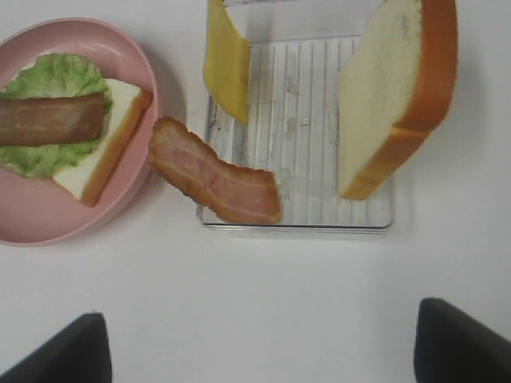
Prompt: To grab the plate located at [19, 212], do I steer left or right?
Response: left

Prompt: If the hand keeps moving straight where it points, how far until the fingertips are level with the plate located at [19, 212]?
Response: 292 mm

